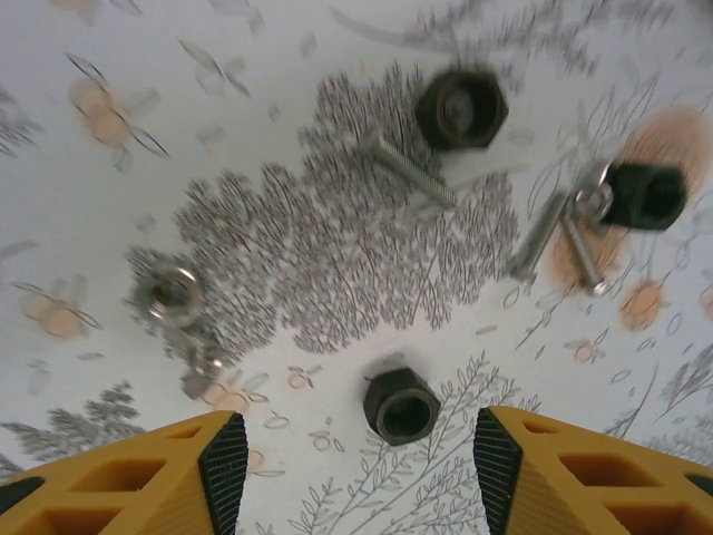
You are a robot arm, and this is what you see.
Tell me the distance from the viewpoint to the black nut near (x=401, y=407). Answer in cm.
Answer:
Its depth is about 16.1 centimetres.
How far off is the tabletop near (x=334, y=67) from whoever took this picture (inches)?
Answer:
It's 5.1 inches away.
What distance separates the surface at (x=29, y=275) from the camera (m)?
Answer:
Around 0.129 metres.
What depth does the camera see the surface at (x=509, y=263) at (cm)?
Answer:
Somewhere near 15.8 centimetres.
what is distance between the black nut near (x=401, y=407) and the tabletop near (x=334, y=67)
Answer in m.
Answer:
They're about 0.117 metres apart.
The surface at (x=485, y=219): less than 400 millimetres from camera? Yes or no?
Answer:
yes
